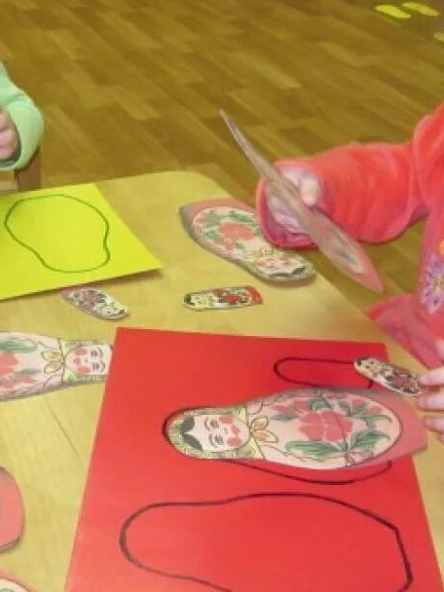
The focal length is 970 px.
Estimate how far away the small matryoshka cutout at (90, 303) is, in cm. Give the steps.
Opposite edges: (66, 290), (127, 317)
True span ≈ 5.3 cm
Span in pixels = √((127 - 66)² + (317 - 290)²) = 67 px
Depth = focal length × true span / span in pixels = 970 × 5.3 / 67 = 76.7 cm
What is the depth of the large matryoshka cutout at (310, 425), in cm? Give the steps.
Opposite edges: (163, 430), (425, 430)
True span ≈ 17.2 cm
Span in pixels = 425 - 163 = 262 px
Depth = focal length × true span / span in pixels = 970 × 17.2 / 262 = 63.7 cm
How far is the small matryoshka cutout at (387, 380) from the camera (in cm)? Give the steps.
Opposite edges: (353, 363), (421, 388)
True span ≈ 5.2 cm
Span in pixels = √((421 - 353)² + (388 - 363)²) = 72 px
Depth = focal length × true span / span in pixels = 970 × 5.2 / 72 = 70.1 cm
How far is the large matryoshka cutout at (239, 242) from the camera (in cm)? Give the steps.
Opposite edges: (181, 206), (312, 280)
True span ≈ 13.4 cm
Span in pixels = √((312 - 181)² + (280 - 206)²) = 150 px
Depth = focal length × true span / span in pixels = 970 × 13.4 / 150 = 86.7 cm
